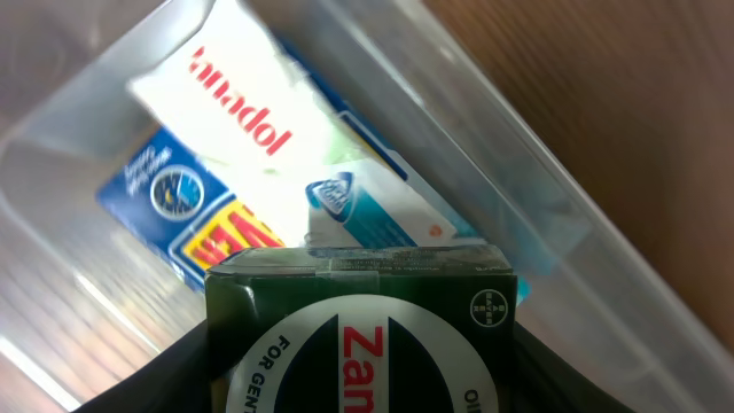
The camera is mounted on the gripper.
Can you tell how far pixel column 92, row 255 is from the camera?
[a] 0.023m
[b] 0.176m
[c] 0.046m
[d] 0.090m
b
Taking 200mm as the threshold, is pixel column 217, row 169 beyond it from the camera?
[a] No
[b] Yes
a
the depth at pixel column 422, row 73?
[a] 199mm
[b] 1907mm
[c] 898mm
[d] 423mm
a
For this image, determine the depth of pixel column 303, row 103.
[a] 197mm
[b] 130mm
b
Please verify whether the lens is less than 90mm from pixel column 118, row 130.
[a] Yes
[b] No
b
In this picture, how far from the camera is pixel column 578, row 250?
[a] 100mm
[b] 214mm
b
